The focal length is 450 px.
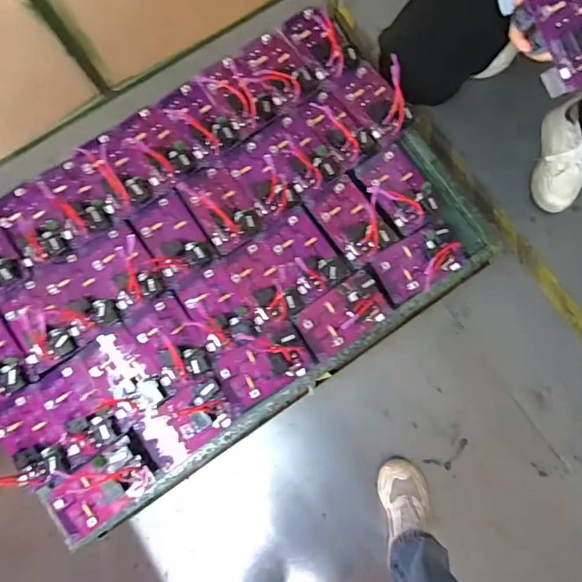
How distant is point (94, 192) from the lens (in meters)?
0.71

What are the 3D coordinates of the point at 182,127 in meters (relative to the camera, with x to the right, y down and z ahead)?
(-0.173, -0.261, 0.711)

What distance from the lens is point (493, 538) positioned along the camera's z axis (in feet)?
2.87

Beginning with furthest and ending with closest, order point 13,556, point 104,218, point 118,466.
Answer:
point 13,556, point 104,218, point 118,466

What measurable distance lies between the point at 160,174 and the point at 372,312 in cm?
39.6

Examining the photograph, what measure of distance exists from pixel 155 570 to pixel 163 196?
0.70 metres

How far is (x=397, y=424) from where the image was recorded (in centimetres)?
90.8

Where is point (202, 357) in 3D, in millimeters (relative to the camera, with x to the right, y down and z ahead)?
(-131, 99, 663)

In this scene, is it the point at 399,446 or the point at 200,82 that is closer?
the point at 200,82

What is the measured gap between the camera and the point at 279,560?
86.6 cm

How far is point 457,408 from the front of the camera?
92.3cm

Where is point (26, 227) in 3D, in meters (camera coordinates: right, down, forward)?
(-0.382, -0.092, 0.643)

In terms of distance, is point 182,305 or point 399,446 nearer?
point 182,305

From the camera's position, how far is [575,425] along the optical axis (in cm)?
94.1

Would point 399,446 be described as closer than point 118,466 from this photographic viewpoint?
No

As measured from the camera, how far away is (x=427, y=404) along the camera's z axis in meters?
0.92

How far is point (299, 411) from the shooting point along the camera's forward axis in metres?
0.91

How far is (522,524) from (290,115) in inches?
35.04

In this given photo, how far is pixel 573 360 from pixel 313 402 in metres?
0.55

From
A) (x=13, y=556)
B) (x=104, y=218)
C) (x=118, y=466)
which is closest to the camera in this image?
(x=118, y=466)

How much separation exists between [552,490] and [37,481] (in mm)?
933

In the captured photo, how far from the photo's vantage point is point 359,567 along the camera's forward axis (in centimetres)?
85.2

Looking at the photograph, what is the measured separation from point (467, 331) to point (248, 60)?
677mm
